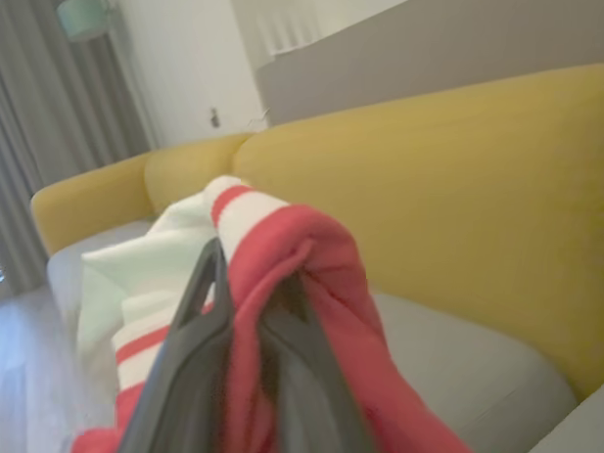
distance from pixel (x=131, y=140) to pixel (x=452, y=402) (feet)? 11 ft.
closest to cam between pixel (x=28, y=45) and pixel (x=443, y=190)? Pixel (x=443, y=190).
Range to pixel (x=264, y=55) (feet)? 6 ft.
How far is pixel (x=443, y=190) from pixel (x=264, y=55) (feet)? 4 ft.
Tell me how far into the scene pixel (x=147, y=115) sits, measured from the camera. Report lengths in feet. 11 ft.
